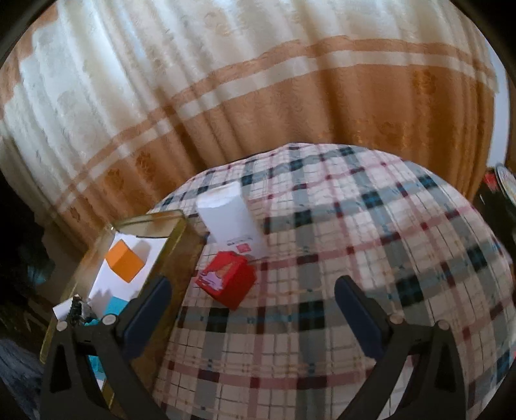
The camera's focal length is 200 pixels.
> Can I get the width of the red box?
43mm
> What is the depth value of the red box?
152mm
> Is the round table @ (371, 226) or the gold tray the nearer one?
The round table
